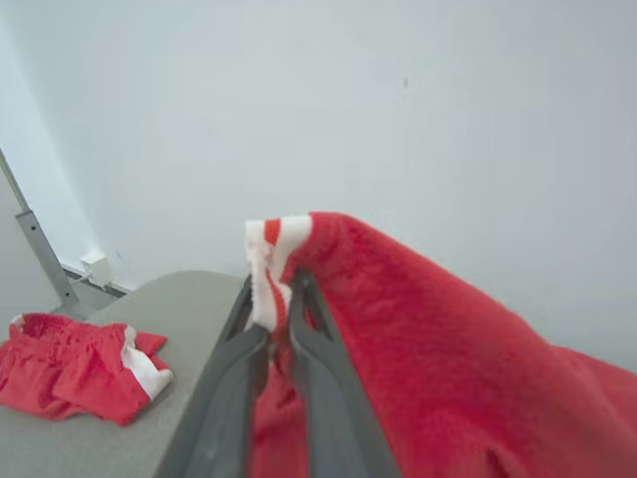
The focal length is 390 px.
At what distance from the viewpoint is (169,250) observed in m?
0.943

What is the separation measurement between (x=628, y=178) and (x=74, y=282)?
1.258 meters

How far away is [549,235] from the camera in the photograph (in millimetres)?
470

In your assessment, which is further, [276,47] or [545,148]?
[276,47]

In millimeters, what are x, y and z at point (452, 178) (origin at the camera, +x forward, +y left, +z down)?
(506, -167, -76)

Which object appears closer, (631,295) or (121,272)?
(631,295)

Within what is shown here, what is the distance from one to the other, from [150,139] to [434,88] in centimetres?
58.7

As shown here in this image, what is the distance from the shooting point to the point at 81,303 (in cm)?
110.4

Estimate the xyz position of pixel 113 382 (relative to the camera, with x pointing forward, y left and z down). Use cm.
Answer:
(37.5, 21.0, 14.6)

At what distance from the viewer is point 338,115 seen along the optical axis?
558mm

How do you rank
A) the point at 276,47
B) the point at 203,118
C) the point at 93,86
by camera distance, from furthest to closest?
the point at 93,86, the point at 203,118, the point at 276,47

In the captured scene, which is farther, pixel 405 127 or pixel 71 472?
pixel 405 127

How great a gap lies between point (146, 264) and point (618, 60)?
1026 millimetres

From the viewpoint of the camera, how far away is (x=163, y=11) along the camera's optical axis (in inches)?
25.75

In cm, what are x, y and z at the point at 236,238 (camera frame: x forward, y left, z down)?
(78.4, 16.6, -0.1)

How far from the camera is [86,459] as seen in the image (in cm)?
34.7

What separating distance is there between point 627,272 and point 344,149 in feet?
1.218

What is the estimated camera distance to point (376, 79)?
1.677 feet

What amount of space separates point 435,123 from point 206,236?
53.6cm

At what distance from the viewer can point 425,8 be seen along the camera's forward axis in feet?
1.486

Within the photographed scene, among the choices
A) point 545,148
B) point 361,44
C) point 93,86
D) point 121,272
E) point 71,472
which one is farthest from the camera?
point 121,272

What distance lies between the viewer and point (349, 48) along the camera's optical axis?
51.5 cm

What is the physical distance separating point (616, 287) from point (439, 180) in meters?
0.234
